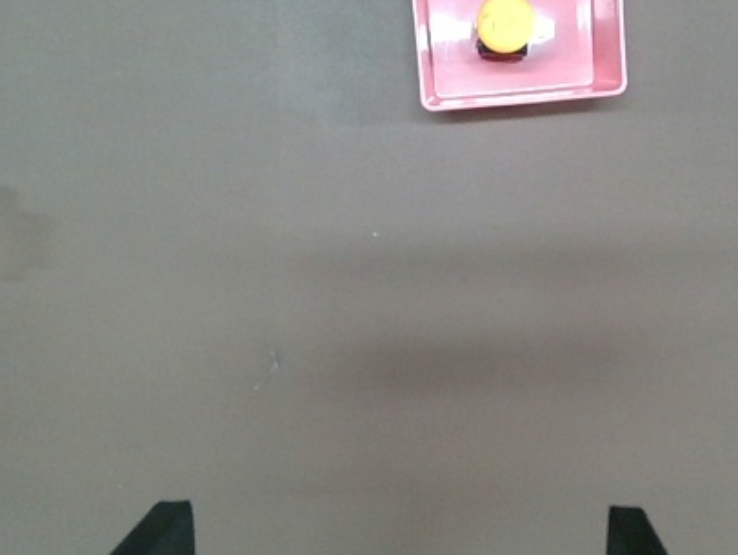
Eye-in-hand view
- How far is the box located at <602, 4> from me, looking through this camera (m)?
= 0.497
- Is the button located at <504, 20> less than 0.2 meters out from the lens? (yes/no)
= no
- distance camera the point at <266, 217>
[m]
= 0.591
- The point at <266, 217> is how far from the point at <458, 437> (m)?
= 0.251
- Checking: how far is the button located at <504, 20> from the box located at <602, 4> (m)?
= 0.096
- From the camera, how far is the point at <626, 437> (m)?
= 0.598
